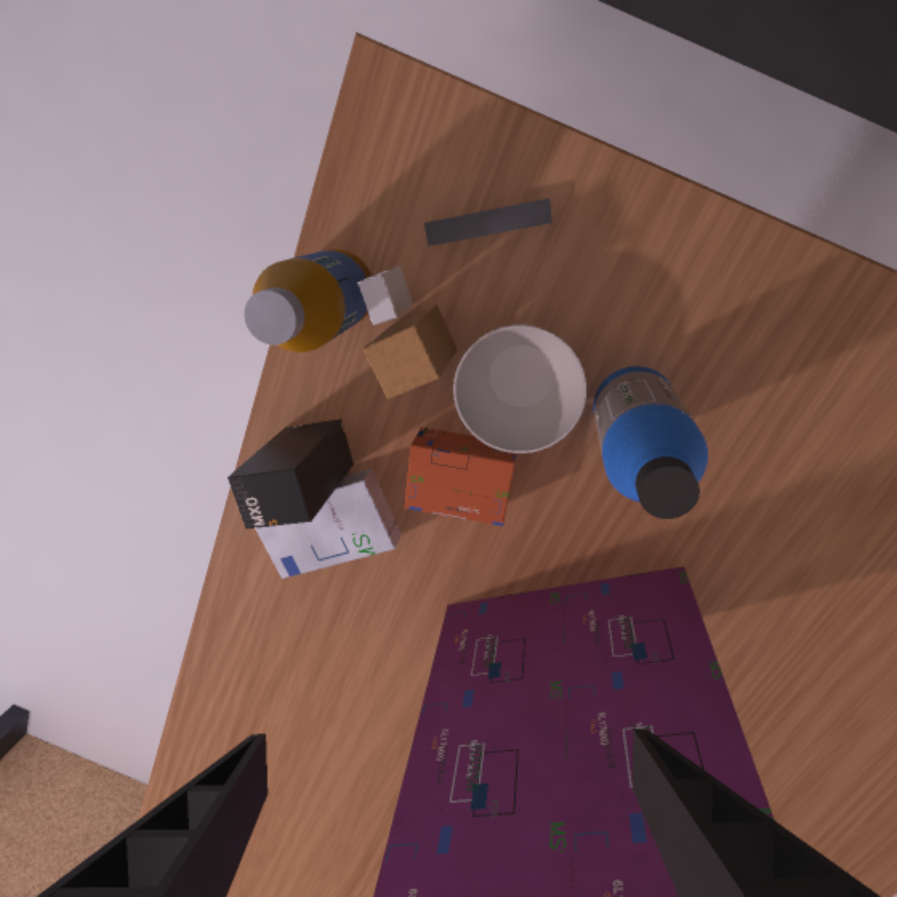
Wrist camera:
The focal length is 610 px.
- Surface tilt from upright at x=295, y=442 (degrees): 0
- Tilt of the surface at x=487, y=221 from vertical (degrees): 90
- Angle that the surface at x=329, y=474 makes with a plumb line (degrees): 0
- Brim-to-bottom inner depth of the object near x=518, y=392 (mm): 38
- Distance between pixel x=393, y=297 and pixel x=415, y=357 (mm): 51
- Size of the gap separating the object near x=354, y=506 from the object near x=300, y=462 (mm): 8
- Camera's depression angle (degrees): 66
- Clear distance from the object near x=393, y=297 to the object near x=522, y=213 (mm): 26
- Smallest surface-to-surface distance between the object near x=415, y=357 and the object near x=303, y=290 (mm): 19
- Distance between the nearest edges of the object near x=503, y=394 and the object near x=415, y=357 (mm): 7
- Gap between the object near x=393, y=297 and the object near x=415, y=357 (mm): 6
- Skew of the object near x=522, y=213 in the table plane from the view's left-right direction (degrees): 11
